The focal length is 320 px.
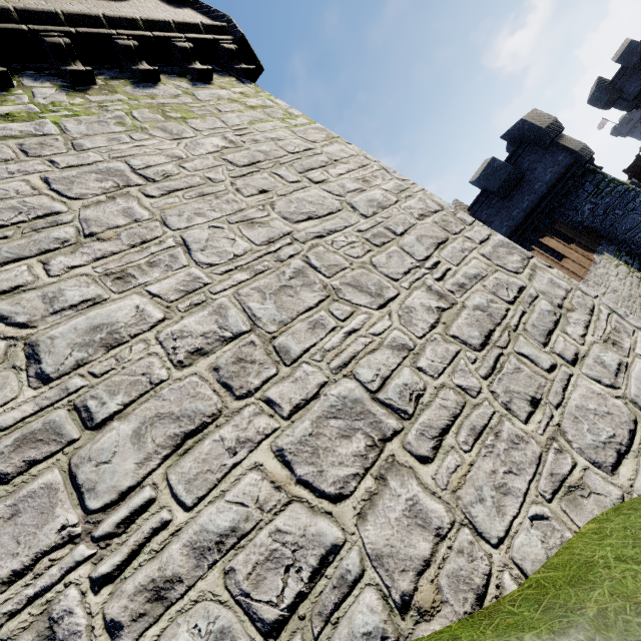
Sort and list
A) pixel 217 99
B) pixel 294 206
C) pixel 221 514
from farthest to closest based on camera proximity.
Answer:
pixel 217 99 → pixel 294 206 → pixel 221 514

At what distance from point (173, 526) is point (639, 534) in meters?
2.65

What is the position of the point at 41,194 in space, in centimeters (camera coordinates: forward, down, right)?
(306, -120, -266)

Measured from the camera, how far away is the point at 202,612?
59.4 inches

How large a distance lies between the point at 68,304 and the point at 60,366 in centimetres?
54

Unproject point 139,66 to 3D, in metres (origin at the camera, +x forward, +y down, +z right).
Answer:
(5.30, -4.20, -2.99)

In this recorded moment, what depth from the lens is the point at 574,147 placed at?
15.1 metres

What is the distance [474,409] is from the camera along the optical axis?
256cm

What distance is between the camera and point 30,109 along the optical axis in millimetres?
3971

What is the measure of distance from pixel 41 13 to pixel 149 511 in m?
7.16

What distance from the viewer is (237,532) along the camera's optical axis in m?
1.73

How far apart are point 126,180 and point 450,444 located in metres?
4.05

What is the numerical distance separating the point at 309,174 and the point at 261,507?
159 inches

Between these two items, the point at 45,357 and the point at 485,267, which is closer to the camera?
the point at 45,357

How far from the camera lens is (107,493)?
67.6 inches

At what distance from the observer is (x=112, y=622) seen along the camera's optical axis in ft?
4.69

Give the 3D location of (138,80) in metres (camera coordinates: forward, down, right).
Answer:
(5.23, -3.91, -2.96)

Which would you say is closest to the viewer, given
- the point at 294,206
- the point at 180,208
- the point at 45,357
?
the point at 45,357

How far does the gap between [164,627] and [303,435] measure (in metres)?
1.10

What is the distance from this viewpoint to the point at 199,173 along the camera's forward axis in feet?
12.7

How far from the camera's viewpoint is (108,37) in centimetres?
519

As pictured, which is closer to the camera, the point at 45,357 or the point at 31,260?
the point at 45,357

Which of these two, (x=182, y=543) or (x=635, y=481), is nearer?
(x=182, y=543)
